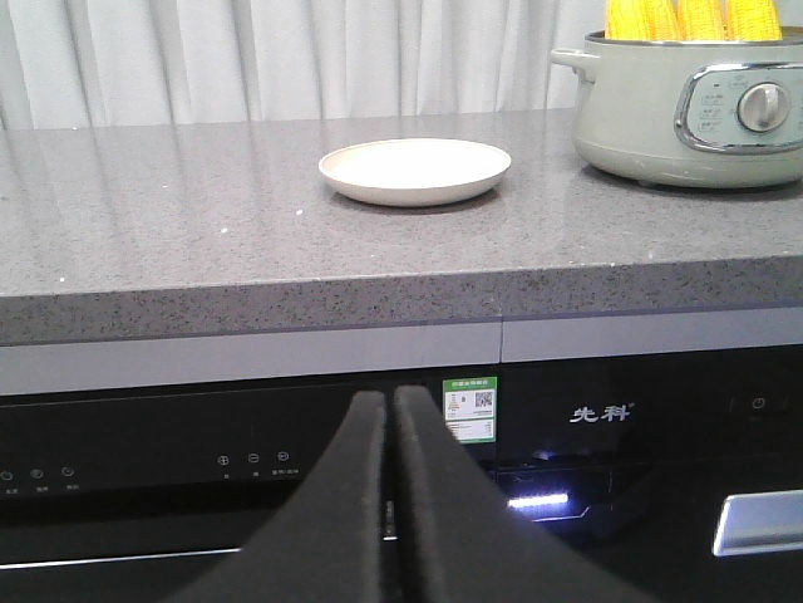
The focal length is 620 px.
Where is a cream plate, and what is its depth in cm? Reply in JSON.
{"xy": [408, 172], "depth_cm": 68.0}
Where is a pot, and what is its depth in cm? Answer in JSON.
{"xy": [681, 113], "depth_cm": 54.5}
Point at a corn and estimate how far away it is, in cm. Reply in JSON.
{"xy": [765, 24], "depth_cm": 63.9}
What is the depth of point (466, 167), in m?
0.674
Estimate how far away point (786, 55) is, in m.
0.518
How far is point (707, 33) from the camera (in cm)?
66.6
